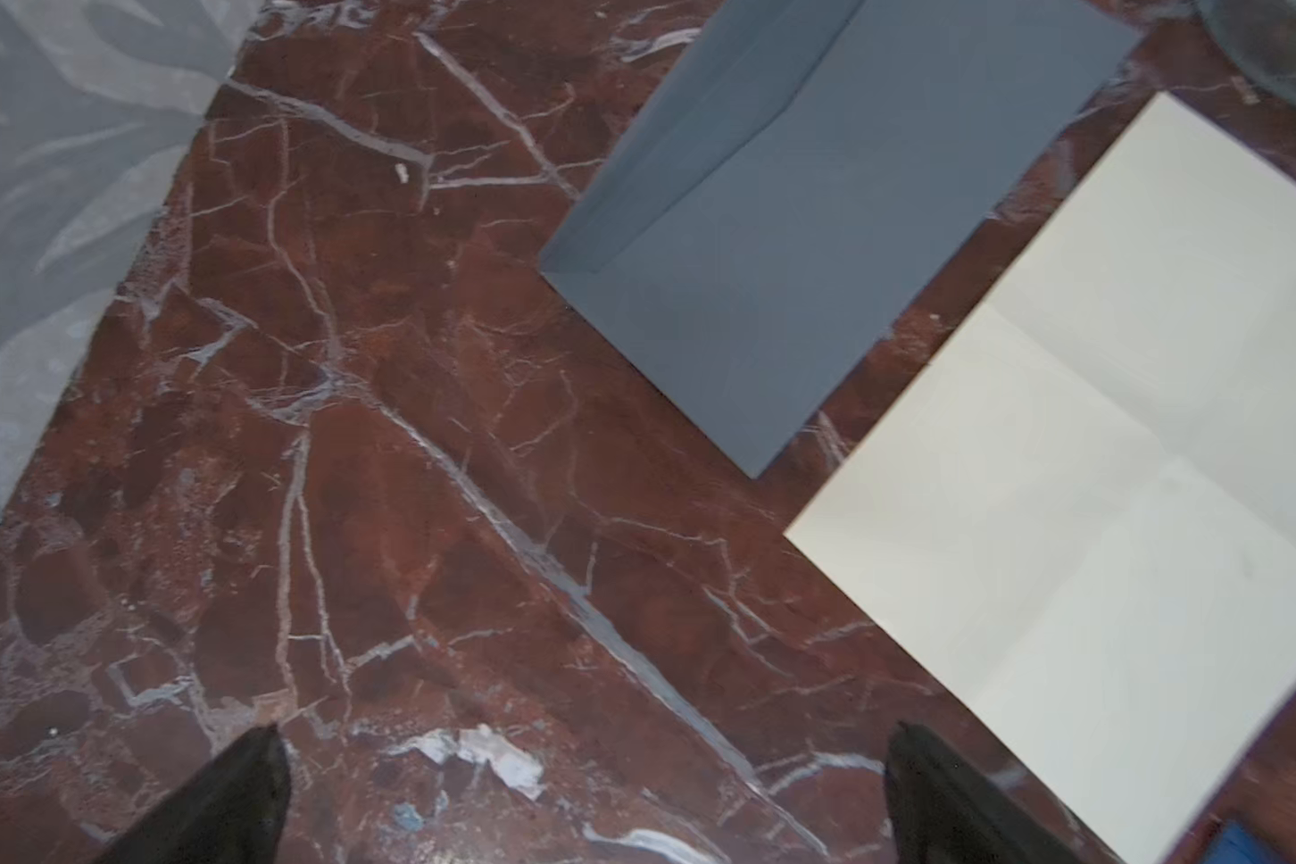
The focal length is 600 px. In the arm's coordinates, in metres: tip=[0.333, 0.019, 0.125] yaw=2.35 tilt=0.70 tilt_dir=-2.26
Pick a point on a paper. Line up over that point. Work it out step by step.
Paper: at (1137, 498)
Spot straight below the gripper: (612, 651)
Offset right in the picture ≈ 0.176 m
Offset up in the picture ≈ 0.047 m
Picture right, in the arm's axes = (cos(yaw), sin(yaw)) = (cos(2.35), sin(2.35)) = (-0.703, 0.711)
Picture up, in the arm's axes = (-sin(yaw), cos(yaw)) = (-0.711, -0.703)
Move = offset right * picture right + offset up * picture up = 0.176 * (-0.703, 0.711) + 0.047 * (-0.711, -0.703) = (-0.157, 0.092) m
New position = tip + move = (0.333, 0.019) + (-0.157, 0.092) = (0.176, 0.111) m
Length of the move = sqrt((-0.157)^2 + 0.092^2) = 0.182 m
Already lined up (within 0.02 m)? 0.182 >= 0.02, so no
